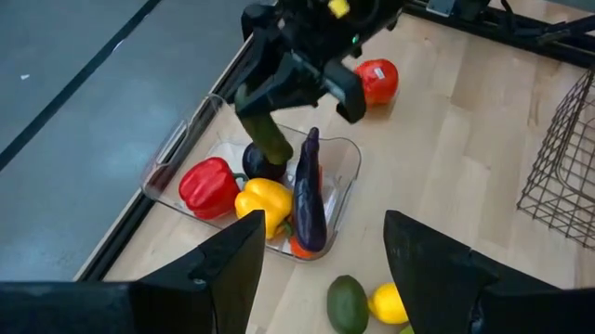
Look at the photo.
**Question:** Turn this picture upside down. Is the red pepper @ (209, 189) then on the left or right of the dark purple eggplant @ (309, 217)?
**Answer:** right

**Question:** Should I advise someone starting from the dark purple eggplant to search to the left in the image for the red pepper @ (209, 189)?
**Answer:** yes

